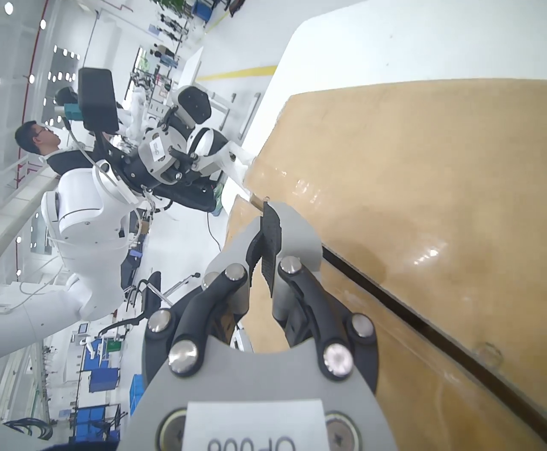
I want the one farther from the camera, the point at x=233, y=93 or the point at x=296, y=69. The point at x=233, y=93
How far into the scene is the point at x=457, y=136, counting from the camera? 3.6 inches
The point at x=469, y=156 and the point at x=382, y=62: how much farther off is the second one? 9.2 inches
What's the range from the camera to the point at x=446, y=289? 3.2 inches
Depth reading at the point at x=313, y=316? 2.6 inches
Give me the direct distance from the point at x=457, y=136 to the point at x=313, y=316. 4.3 inches
